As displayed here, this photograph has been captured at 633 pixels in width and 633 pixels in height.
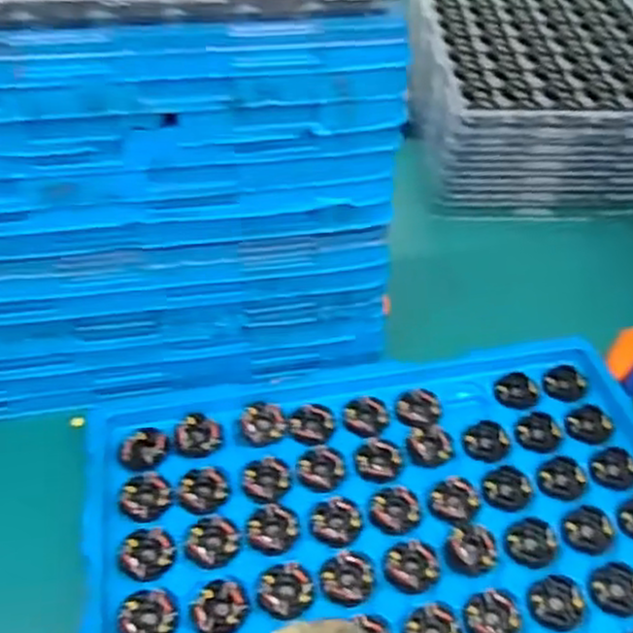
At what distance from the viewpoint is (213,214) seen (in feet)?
1.505

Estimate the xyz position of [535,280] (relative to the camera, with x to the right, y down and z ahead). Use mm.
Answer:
(249, -40, 837)

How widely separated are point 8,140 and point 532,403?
37.5cm

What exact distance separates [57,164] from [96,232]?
0.047 meters

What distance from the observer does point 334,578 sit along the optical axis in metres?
0.430

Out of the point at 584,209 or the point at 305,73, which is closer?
the point at 305,73

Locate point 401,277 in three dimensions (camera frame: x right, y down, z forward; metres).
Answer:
(0.099, -0.044, 0.857)

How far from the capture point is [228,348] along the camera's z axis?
0.532 metres

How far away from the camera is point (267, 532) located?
1.480 ft

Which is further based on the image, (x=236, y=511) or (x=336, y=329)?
(x=336, y=329)

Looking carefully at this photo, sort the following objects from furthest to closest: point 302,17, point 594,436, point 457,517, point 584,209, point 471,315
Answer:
1. point 471,315
2. point 584,209
3. point 594,436
4. point 457,517
5. point 302,17

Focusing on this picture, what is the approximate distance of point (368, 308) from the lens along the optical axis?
0.530 metres

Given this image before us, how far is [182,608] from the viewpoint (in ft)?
1.371

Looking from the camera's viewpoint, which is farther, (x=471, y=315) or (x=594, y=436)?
(x=471, y=315)

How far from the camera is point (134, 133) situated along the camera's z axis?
41.8cm

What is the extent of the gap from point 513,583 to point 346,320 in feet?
0.682

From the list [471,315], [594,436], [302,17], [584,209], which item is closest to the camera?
[302,17]

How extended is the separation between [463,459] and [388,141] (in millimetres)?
213

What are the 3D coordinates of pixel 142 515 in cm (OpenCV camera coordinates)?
(-10.5, 12.2, 46.0)

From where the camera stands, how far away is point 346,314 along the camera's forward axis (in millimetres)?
528

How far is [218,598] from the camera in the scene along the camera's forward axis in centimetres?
42.0

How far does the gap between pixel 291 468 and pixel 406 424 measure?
0.086m

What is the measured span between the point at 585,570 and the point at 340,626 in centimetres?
21.3
